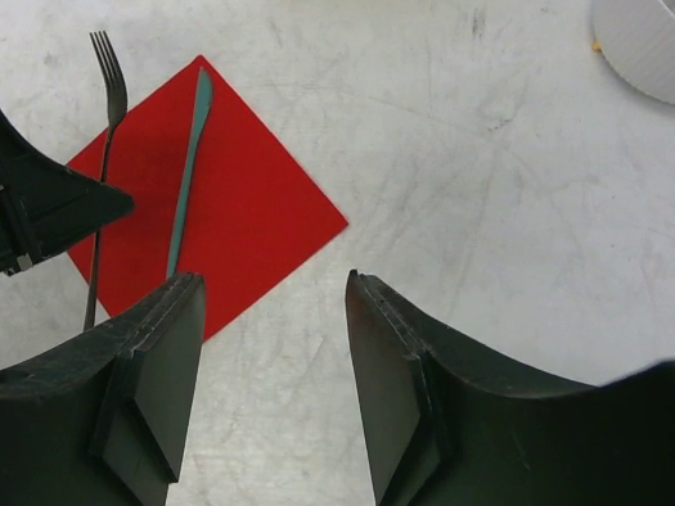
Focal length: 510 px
1. Is the dark fork at <116, 105> to the gripper's left or to its right?
Options: right | left
left
2. How far left or right of the fingertips is the slim grey-teal knife at <185, 177>?
Options: left: 7.2 cm | right: 7.2 cm
left: 7.2 cm
3. how much to nudge the hand left or right for the white cup at <649, 10>
Options: left: 23.5 cm | right: 23.5 cm
right: 23.5 cm
